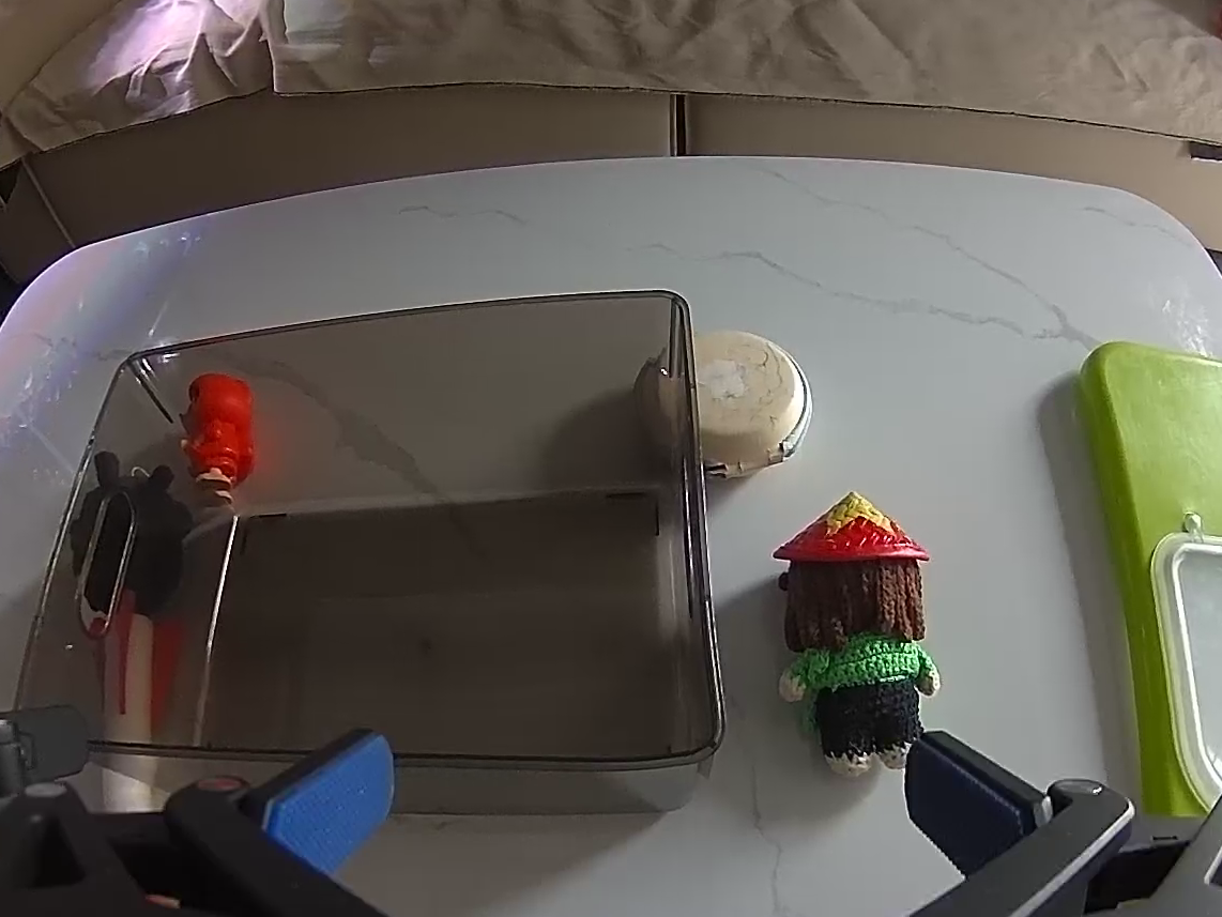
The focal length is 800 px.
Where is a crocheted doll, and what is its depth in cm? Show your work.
Position in the image: (855, 585)
Endpoints: (852, 493), (863, 772)
Apparent span = √((863 - 852)² + (772 - 493)²) = 279 px
True span ≈ 14.0 cm
Distance = focal length × true span / apparent span = 800 × 14.0 / 279 = 40.1 cm
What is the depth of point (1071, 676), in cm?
40.4
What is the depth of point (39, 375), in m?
0.562
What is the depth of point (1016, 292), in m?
0.546
